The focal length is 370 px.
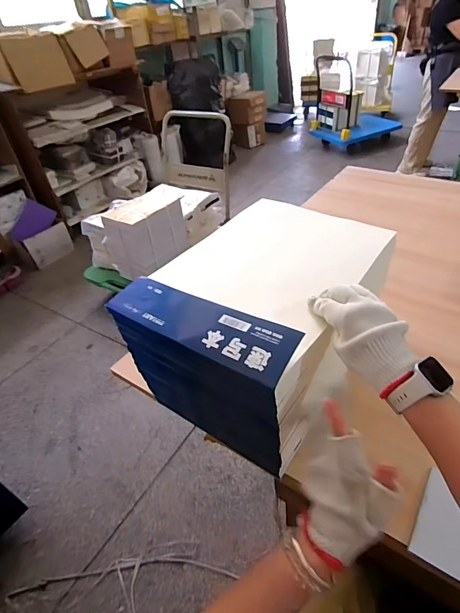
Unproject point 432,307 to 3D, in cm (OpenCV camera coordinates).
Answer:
(47.4, 0.2, 82.1)

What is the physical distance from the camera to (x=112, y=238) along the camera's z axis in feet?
5.98

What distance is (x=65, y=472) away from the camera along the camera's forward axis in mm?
1363

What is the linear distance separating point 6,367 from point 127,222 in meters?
0.87

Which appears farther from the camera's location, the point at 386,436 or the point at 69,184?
the point at 69,184

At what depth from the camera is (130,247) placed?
1772mm

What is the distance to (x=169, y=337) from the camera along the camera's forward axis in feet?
1.42

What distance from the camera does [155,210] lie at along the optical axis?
1.79 meters

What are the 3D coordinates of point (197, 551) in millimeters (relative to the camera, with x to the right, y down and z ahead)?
(-93, 754, 1138)

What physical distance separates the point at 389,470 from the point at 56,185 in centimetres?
268.3

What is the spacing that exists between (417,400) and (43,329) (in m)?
1.88

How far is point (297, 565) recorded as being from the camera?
34.5 cm

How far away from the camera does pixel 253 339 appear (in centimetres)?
39.5

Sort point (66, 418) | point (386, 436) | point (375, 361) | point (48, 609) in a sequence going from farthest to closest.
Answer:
point (66, 418) > point (48, 609) > point (386, 436) > point (375, 361)

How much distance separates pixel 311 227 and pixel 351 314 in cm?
25.9

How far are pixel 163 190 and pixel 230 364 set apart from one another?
1.92 metres

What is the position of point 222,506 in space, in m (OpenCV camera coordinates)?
(-0.018, 0.665, 1.221)

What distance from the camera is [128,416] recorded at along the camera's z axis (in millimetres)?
1529

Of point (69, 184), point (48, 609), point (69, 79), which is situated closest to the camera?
point (48, 609)

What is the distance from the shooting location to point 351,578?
0.65 metres

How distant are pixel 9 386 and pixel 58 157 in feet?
4.93

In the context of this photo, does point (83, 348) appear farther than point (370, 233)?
Yes

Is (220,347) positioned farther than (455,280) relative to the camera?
No
